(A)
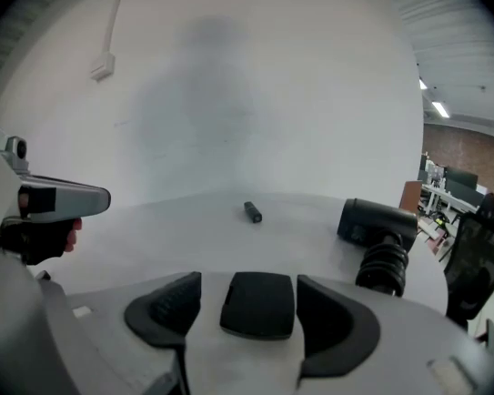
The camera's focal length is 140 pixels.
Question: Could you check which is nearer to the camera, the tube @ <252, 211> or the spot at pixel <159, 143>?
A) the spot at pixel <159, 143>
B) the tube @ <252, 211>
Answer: B) the tube @ <252, 211>

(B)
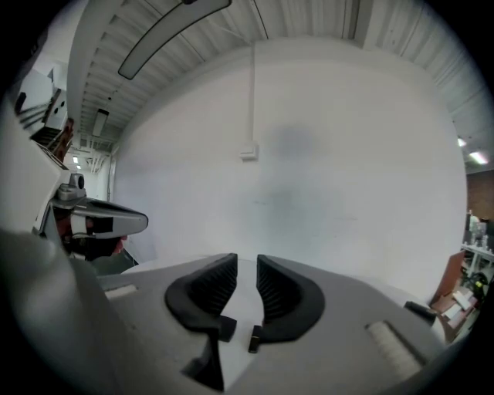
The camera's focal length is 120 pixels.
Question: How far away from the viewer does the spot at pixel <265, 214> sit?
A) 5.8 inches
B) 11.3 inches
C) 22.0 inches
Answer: C) 22.0 inches

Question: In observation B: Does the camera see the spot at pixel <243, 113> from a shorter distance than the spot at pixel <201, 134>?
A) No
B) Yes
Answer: B) Yes

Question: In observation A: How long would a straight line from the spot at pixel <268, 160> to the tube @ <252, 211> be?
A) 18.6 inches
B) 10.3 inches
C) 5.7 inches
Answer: B) 10.3 inches

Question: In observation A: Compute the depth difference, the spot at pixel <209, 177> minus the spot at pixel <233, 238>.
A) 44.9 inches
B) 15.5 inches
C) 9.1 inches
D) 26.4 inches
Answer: C) 9.1 inches

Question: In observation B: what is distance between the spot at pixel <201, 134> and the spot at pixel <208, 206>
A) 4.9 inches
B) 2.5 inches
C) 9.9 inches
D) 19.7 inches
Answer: D) 19.7 inches

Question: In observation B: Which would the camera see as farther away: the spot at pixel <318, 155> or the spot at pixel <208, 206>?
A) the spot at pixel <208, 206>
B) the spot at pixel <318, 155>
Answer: A) the spot at pixel <208, 206>

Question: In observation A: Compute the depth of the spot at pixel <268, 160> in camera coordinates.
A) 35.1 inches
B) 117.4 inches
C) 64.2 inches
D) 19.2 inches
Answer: D) 19.2 inches

